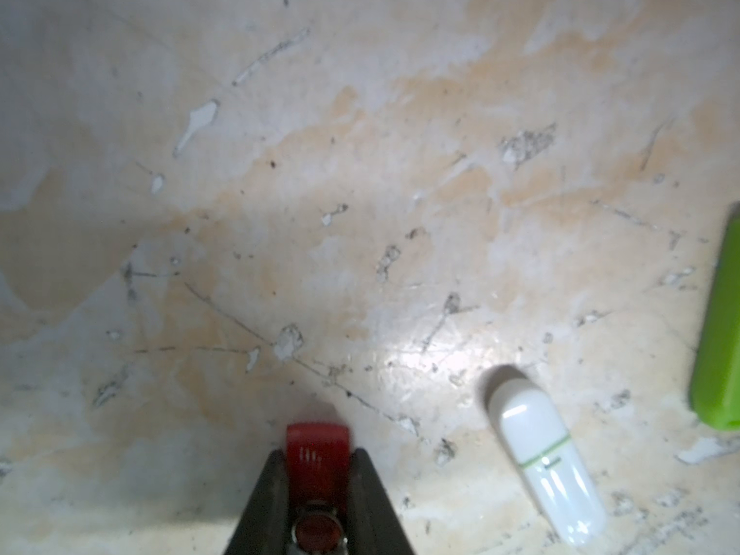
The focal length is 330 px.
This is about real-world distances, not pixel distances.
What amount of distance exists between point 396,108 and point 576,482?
0.108m

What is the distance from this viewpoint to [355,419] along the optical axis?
0.092 metres

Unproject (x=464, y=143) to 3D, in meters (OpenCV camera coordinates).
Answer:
(0.022, -0.030, 0.082)

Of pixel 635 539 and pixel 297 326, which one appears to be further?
pixel 635 539

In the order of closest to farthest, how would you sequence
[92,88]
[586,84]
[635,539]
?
[92,88]
[586,84]
[635,539]

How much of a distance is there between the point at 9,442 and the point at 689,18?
7.62 inches

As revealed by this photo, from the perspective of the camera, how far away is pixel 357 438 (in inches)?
3.66

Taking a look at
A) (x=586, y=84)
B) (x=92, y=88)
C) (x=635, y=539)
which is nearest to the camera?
(x=92, y=88)

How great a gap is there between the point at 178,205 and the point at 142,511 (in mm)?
83

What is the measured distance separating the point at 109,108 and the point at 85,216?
23 millimetres

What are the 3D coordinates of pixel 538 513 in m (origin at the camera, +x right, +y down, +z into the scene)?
(0.052, 0.070, 0.111)

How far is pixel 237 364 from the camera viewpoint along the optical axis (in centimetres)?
8.2

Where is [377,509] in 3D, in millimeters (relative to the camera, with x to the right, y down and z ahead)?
(1, 44, 67)

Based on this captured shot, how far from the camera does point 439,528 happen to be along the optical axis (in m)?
0.105

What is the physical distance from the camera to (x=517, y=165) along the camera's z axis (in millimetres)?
85

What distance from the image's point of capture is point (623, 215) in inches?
3.67

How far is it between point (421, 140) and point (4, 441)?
0.130 m

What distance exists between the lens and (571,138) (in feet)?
0.283

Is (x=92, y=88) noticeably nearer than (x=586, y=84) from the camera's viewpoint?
Yes

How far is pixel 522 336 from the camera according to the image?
9.6 centimetres

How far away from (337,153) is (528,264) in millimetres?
56

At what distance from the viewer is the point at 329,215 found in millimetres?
79

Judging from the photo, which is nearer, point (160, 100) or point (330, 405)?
point (160, 100)
